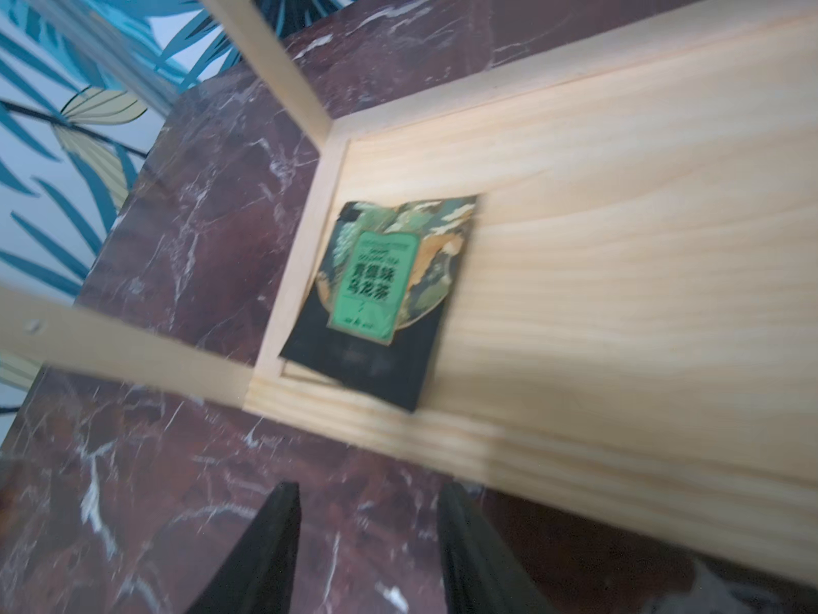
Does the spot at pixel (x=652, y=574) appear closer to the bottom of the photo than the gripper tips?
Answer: Yes.
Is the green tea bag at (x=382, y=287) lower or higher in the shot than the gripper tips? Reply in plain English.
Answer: The green tea bag at (x=382, y=287) is higher in the shot.
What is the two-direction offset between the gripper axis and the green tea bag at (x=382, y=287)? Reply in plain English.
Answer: Go 0.6 cm to the right and 2.2 cm up.
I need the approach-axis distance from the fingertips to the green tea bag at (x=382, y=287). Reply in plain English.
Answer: About 8.4 cm along the axis.
